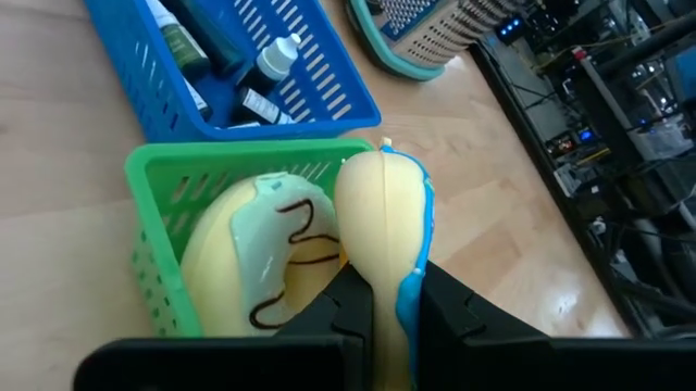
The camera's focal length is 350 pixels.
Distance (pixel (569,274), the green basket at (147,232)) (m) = 0.56
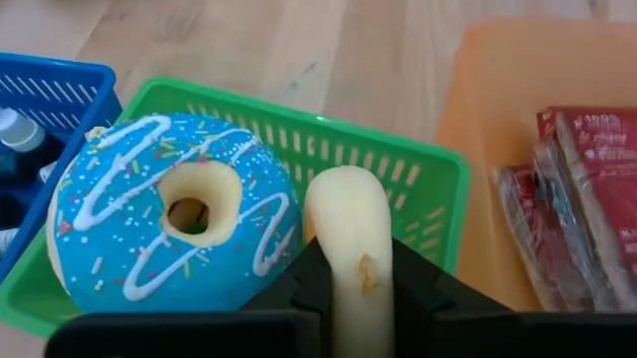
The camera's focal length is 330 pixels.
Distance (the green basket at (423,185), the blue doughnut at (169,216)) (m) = 0.10
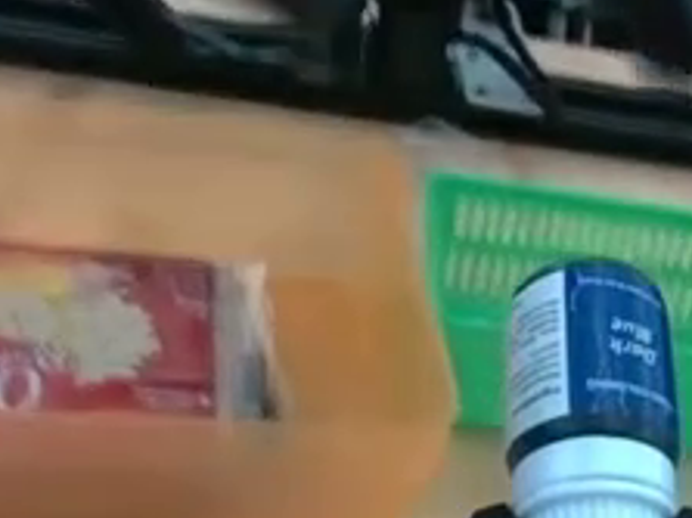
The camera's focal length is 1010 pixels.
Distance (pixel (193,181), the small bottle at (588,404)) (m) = 0.35
